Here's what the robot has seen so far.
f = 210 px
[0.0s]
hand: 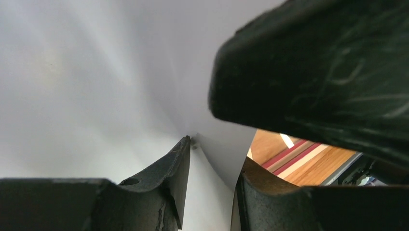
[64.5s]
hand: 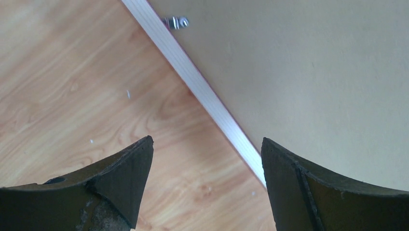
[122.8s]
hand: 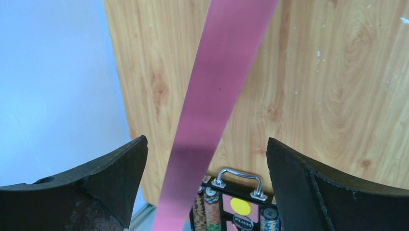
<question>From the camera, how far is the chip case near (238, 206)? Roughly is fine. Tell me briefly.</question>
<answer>Looks like 483mm.</answer>
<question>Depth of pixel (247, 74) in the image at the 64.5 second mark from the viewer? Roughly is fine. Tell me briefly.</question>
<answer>Looks like 188mm.</answer>
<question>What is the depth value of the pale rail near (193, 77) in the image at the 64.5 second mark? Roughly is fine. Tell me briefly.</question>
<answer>174mm from the camera.</answer>
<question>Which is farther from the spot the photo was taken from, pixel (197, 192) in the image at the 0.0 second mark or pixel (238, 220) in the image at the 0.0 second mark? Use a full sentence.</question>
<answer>Pixel (197, 192) in the image at the 0.0 second mark is more distant.</answer>
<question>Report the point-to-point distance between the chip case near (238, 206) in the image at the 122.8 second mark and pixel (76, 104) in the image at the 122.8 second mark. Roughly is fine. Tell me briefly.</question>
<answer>Just about 462mm.</answer>
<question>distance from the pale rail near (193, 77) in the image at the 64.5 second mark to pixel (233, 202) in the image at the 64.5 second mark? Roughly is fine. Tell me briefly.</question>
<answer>158mm</answer>
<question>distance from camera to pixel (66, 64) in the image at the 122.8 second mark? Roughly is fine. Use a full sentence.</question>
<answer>The camera is 472mm from pixel (66, 64) in the image at the 122.8 second mark.</answer>
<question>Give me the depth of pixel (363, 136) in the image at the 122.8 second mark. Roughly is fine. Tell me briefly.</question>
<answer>Looks like 328mm.</answer>
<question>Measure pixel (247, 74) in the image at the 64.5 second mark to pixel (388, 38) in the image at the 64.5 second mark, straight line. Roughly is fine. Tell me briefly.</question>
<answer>Just about 129mm.</answer>
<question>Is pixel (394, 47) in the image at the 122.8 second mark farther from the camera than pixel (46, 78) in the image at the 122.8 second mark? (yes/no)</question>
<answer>no</answer>
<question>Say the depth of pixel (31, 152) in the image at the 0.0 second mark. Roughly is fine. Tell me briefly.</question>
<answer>124mm.</answer>
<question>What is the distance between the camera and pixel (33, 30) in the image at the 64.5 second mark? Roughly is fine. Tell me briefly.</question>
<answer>I'd estimate 168mm.</answer>
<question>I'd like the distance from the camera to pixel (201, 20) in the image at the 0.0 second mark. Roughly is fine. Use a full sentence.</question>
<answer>The camera is 138mm from pixel (201, 20) in the image at the 0.0 second mark.</answer>
